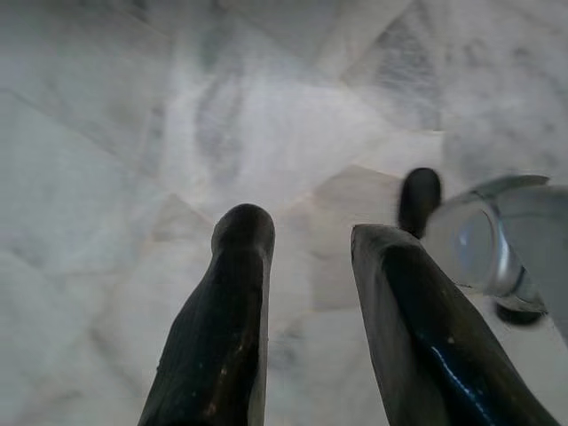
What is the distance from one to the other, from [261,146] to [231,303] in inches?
22.18

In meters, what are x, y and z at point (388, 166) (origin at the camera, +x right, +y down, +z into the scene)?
(0.169, -0.077, 0.598)

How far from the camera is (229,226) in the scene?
3.56 inches

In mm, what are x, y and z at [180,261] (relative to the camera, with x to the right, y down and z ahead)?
(-185, 85, 642)

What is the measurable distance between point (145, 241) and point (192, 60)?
1.054 ft

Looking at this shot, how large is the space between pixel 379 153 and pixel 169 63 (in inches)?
15.02

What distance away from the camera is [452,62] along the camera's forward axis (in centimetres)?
57.6

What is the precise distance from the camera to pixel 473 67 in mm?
575

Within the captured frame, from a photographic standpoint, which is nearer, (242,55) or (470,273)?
(470,273)

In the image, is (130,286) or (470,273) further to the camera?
(130,286)

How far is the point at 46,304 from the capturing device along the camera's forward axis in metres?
0.74

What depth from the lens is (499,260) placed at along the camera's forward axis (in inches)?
9.46

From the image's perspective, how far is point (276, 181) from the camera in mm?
613

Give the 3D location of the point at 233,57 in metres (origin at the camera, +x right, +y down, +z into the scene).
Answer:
(-0.085, -0.257, 0.596)

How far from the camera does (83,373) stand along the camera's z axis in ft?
2.52

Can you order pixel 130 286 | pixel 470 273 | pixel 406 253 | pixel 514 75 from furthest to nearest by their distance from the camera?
1. pixel 130 286
2. pixel 514 75
3. pixel 470 273
4. pixel 406 253

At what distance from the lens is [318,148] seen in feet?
1.97

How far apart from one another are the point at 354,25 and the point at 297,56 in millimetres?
102

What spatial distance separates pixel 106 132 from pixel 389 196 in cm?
49.8

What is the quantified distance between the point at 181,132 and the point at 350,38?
0.32m

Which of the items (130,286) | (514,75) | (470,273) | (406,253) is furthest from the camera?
(130,286)

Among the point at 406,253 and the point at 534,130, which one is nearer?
the point at 406,253

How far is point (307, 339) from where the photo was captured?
24.96 inches
